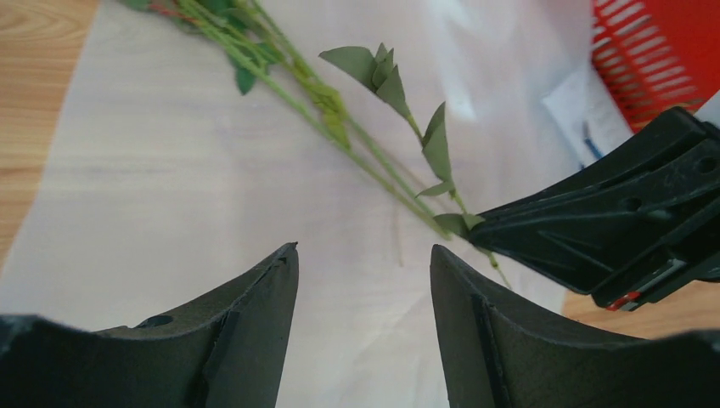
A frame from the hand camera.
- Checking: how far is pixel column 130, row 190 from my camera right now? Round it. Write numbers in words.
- thirty centimetres
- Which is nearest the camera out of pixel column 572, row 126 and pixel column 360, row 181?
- pixel column 360, row 181
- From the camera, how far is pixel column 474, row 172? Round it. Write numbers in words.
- forty-four centimetres
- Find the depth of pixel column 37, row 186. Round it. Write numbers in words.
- twenty-eight centimetres
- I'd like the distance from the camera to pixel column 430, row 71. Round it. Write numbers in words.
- forty-three centimetres
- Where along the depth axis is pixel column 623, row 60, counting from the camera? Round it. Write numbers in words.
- forty-seven centimetres
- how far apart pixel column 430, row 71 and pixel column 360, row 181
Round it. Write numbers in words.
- sixteen centimetres
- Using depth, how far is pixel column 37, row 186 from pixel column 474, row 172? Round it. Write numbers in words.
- forty-one centimetres
